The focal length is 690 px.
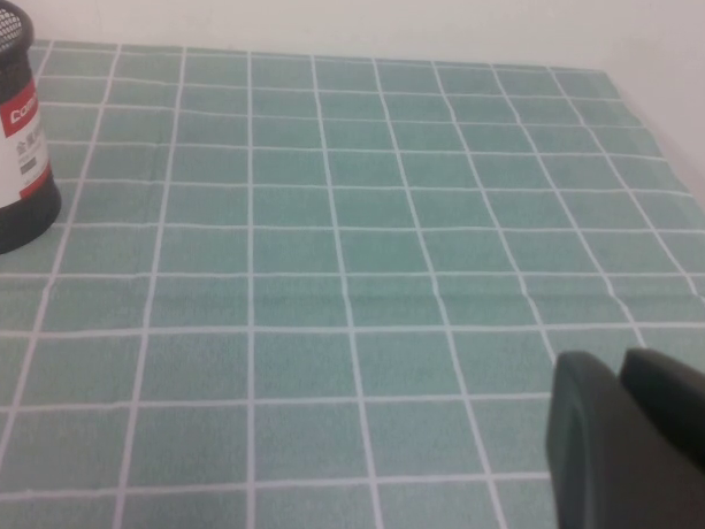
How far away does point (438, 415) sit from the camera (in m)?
0.35

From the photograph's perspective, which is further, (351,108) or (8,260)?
(351,108)

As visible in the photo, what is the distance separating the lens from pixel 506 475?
0.33m

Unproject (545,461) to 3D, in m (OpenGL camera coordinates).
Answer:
(0.095, -0.097, -0.342)

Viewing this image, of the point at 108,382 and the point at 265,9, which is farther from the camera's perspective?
the point at 265,9

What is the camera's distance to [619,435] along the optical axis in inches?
3.44

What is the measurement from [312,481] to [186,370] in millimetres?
88

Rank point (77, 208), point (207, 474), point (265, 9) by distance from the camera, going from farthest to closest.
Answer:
1. point (265, 9)
2. point (77, 208)
3. point (207, 474)

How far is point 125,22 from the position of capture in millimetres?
610

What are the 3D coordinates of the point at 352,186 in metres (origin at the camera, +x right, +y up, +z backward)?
(0.000, 0.056, -0.499)

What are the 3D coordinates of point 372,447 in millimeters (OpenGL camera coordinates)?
(9, -88, -333)

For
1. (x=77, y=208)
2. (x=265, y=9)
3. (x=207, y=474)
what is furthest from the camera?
(x=265, y=9)

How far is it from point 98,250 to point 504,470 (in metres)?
0.26

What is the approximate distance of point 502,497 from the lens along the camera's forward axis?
32.4cm

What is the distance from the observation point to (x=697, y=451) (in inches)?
3.28

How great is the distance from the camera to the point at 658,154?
60.1 cm

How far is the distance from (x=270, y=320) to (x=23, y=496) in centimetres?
14.9

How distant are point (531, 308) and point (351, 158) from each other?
0.609 ft

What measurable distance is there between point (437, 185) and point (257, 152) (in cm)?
13.7

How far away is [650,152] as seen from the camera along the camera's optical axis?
602mm

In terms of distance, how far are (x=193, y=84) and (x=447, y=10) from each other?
24.2cm

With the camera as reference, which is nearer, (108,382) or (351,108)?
(108,382)

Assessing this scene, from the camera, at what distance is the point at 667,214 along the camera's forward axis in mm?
530
